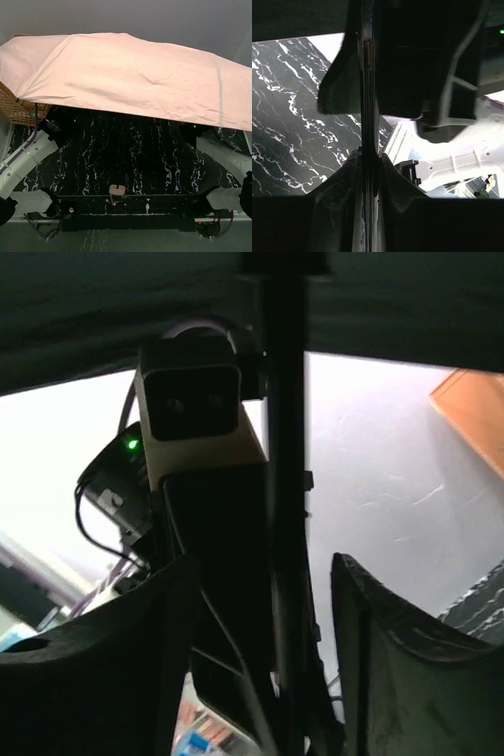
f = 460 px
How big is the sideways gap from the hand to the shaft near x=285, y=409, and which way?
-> 7 mm right
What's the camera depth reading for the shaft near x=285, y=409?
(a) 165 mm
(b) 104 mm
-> b
